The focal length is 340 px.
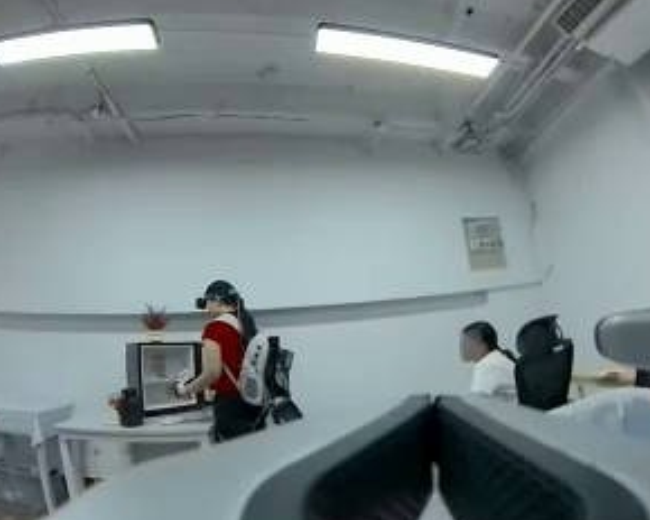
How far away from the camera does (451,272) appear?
300.2 cm

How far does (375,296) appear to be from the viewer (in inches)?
115.66

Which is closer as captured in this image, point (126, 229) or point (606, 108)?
point (606, 108)

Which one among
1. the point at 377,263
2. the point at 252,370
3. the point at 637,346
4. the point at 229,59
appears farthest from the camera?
the point at 377,263

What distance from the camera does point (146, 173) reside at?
3.00 m

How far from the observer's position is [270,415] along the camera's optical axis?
1.90 metres

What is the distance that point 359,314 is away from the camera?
2.95 m

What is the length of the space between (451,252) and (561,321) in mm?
1343

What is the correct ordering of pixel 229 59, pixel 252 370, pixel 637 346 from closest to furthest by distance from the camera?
pixel 637 346 < pixel 252 370 < pixel 229 59

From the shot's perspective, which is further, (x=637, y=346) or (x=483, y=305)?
(x=483, y=305)

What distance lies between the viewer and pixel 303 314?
2.94m

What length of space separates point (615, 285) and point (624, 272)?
15.0 centimetres

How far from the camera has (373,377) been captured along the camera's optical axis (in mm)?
2859

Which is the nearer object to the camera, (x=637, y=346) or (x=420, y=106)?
(x=637, y=346)

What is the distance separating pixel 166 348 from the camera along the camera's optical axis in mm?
2459

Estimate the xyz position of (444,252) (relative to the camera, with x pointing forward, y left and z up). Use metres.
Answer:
(3.036, -1.117, 0.064)

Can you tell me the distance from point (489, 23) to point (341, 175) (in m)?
1.85

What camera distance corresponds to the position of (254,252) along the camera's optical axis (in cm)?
295.3

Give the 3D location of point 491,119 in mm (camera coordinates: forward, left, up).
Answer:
(2714, -1515, 1328)

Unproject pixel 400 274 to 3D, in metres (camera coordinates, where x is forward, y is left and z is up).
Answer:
(2.979, -0.662, -0.137)

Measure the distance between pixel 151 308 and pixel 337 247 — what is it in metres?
1.54

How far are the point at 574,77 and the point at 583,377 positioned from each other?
250.6 centimetres

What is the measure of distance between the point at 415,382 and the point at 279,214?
190.5 centimetres
